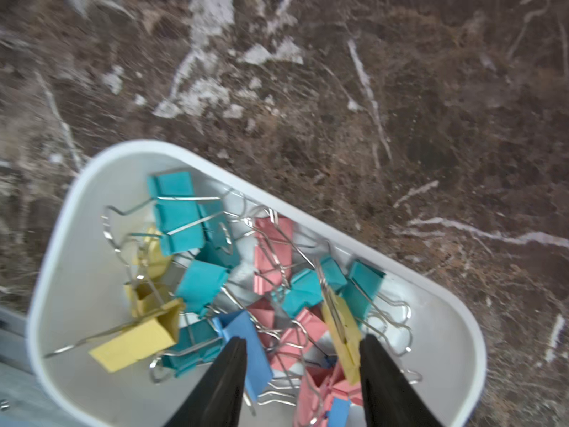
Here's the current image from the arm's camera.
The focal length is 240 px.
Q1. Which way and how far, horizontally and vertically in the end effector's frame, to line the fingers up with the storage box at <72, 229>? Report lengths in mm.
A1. 125 mm left / 23 mm up

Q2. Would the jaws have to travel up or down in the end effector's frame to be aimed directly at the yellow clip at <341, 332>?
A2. Down

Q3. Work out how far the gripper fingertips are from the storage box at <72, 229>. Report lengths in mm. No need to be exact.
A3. Around 137 mm

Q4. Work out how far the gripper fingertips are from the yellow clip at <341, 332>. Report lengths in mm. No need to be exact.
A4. Around 67 mm

